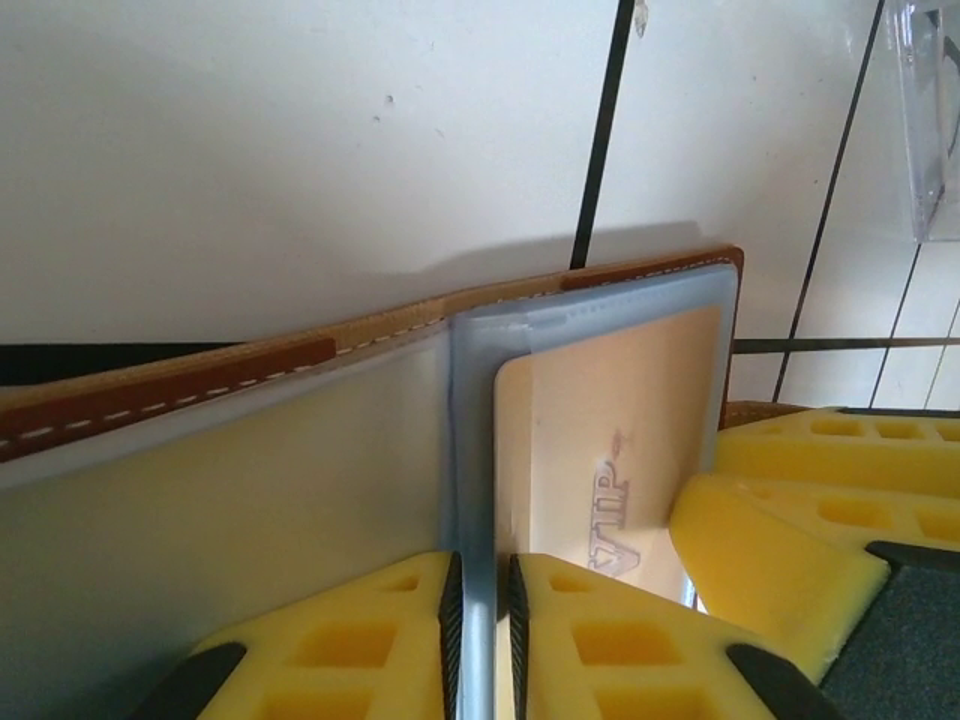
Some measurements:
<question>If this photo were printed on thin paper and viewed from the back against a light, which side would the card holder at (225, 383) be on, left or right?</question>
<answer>right</answer>
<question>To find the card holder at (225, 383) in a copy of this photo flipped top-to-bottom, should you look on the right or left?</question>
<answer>left</answer>
